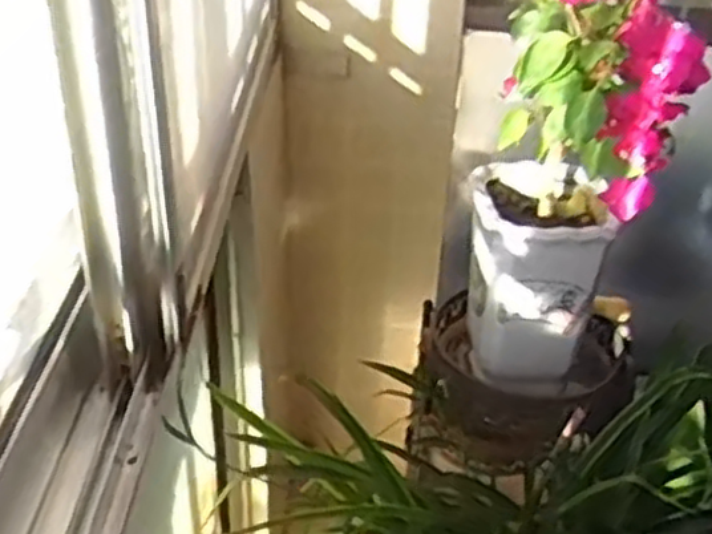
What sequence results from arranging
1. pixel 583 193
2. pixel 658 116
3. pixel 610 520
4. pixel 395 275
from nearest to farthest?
1. pixel 658 116
2. pixel 610 520
3. pixel 583 193
4. pixel 395 275

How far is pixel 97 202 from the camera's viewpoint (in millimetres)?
573

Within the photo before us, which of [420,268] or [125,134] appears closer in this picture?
[125,134]

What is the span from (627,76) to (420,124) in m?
0.520

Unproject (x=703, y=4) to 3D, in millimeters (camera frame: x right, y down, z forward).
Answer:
(590, -446, 1530)

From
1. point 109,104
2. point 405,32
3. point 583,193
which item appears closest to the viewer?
point 109,104

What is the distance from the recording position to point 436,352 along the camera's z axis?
3.689 feet

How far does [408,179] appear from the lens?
143.9cm

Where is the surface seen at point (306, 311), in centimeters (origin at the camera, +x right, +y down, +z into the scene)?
(-8.3, 7.4, 153.0)

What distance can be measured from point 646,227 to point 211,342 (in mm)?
1085

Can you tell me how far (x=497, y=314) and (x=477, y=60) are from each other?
64.2cm

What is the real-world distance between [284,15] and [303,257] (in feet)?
1.319

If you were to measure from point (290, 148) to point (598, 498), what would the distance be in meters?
0.700

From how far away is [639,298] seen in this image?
1.921m

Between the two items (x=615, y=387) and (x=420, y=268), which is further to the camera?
(x=420, y=268)

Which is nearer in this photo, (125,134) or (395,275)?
(125,134)

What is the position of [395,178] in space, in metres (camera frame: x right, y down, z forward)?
(0.062, -0.139, 1.434)

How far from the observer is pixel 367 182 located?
56.43 inches

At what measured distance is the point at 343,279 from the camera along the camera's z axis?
1.524 metres

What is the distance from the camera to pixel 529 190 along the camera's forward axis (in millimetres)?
1126

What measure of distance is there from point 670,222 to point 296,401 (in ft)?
3.428

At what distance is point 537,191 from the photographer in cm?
112.4

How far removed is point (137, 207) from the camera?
1.933ft
